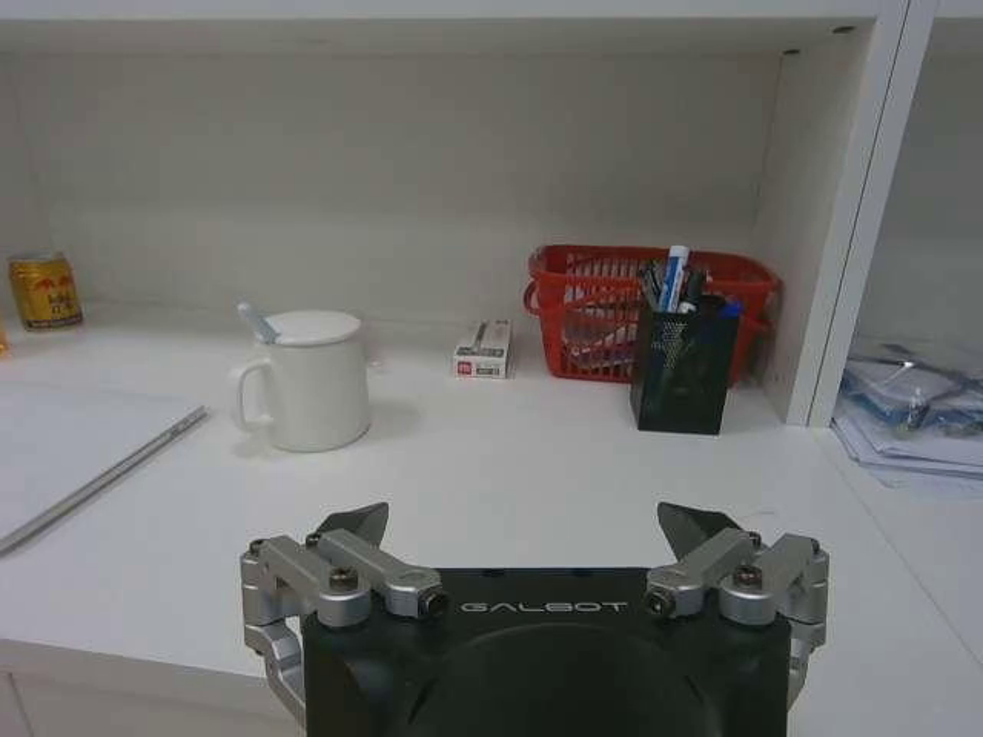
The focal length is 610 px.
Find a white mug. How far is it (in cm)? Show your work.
Position in the image: (307, 380)
Edges: (302, 452), (305, 311)
Size in pixels = √((305 - 302)² + (452 - 311)²) = 141 px
True size ≈ 11.6 cm
Distance from the camera = focal length × true size / size in pixels = 610 × 11.6 / 141 = 50.2 cm
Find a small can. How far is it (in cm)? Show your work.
Position in the image: (45, 290)
Edges: (36, 256), (52, 329)
Size in pixels = √((52 - 36)² + (329 - 256)²) = 75 px
True size ≈ 9.1 cm
Distance from the camera = focal length × true size / size in pixels = 610 × 9.1 / 75 = 74.0 cm
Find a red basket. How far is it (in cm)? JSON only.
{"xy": [599, 300], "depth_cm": 59.0}
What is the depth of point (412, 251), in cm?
79.3
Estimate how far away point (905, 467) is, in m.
0.478
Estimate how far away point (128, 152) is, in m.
0.802
